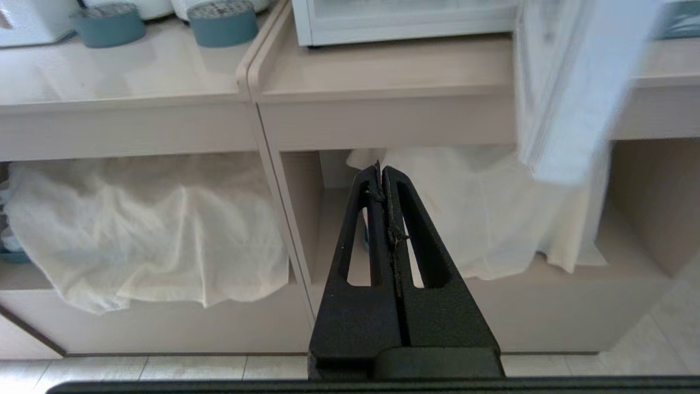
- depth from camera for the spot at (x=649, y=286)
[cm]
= 80
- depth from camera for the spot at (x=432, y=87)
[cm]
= 47
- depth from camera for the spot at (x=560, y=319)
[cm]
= 91
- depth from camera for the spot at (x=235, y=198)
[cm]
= 79
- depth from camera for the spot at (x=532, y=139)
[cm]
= 28
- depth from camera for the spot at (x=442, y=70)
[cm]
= 50
